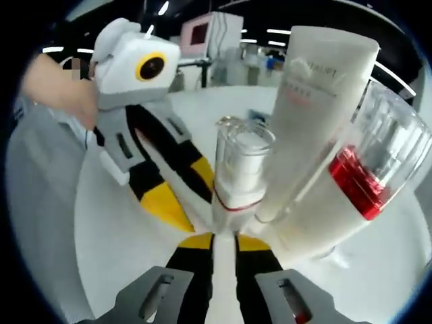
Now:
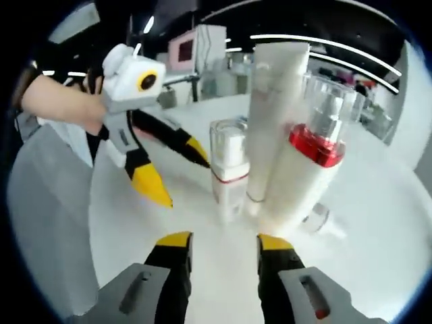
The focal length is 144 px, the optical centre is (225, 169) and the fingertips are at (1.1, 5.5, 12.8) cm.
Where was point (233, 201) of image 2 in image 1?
[236, 227]
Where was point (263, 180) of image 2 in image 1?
[279, 203]
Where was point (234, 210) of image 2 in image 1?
[236, 233]
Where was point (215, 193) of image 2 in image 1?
[216, 218]
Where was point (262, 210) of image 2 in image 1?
[271, 231]
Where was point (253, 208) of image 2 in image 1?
[258, 228]
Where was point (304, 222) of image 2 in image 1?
[317, 255]
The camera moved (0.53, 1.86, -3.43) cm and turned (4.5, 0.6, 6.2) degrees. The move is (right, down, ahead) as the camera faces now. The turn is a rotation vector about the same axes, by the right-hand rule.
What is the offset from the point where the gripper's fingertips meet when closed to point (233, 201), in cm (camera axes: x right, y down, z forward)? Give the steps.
In image 1: (236, 227)
Lens distortion: small
Corrected for the turn = (236, 227) rotated by (-4.5, -0.6, -6.2) degrees = (242, 239)
Disparity in y = 239 - 201 = 38 px
Pixels from centre = 239 - 169 = 70 px
Depth = (focal length × move down - pixels from centre × move ahead) / disparity = (144 × 1.86 - 70 × (-3.43)) / 38 = (267.84 - (-240.1)) / 38 = 507.94 / 38 = 13.4 cm
Right of the camera = (x - centre x) × depth / focal length = (233 - 225) × 13.4 / 144 = 0.7 cm
Down from the camera = (y - centre y) × depth / focal length = (201 - 169) × 13.4 / 144 = 3.0 cm
From the fingertips = (right, down, depth) - fingertips = (0.7, 3.0, 13.4) - (1.1, 5.5, 12.8) = (-0.4, -2.5, 0.6) cm
Between the fingers? no
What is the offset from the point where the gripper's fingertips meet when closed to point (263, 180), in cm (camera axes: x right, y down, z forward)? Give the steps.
In image 1: (279, 203)
Lens distortion: small
Corrected for the turn = (279, 203) rotated by (-4.5, -0.6, -6.2) degrees = (282, 209)
Disparity in y = 209 - 180 = 29 px
Pixels from centre = 209 - 169 = 40 px
Depth = (focal length × move down - pixels from centre × move ahead) / disparity = (144 × 1.86 - 40 × (-3.43)) / 29 = (267.84 - (-137.2)) / 29 = 405.04 / 29 = 14.0 cm
Right of the camera ≈ 3.9 cm
Down from the camera ≈ 1.1 cm
From the fingertips = (right, down, depth) - fingertips = (3.9, 1.1, 14.0) - (1.1, 5.5, 12.8) = (2.8, -4.4, 1.2) cm
Between the fingers? no
